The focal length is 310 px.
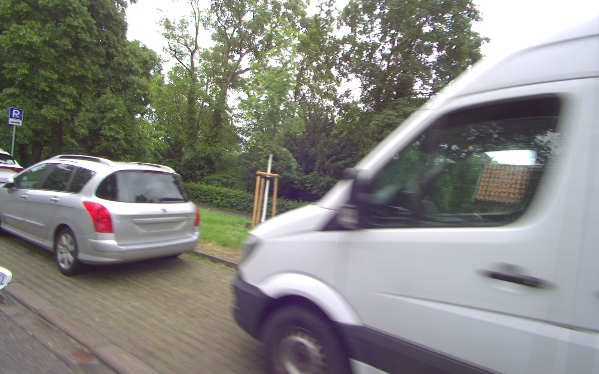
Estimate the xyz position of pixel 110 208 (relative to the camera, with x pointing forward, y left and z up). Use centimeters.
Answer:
(387, 239, -15)

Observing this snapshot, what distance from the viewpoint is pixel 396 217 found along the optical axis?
1993mm

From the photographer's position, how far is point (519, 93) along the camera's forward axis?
1547mm

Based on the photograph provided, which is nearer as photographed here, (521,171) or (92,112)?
(521,171)

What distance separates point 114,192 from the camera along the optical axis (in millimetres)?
3854

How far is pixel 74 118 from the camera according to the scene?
17801mm

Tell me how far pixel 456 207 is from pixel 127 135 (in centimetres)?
1873

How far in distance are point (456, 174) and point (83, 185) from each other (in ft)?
14.3

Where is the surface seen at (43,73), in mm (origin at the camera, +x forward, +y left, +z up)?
(13465, 11244, 5143)

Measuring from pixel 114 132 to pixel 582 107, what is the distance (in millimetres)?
17791

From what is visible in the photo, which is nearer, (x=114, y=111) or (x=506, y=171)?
(x=506, y=171)

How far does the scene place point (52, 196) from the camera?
4358mm

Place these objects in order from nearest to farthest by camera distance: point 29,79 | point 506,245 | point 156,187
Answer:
point 506,245 → point 156,187 → point 29,79

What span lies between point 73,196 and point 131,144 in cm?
1414

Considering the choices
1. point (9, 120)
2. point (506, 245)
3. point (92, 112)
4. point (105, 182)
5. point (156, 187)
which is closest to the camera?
point (506, 245)

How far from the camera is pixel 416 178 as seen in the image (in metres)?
1.83

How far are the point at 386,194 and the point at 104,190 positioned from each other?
3569 millimetres

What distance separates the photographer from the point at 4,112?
42.1 ft

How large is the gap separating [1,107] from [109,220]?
1470cm

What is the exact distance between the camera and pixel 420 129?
1.81 metres

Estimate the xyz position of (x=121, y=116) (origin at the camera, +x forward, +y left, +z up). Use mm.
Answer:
(15752, 9169, 3890)

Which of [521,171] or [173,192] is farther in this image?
[173,192]

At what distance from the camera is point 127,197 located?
3952 mm
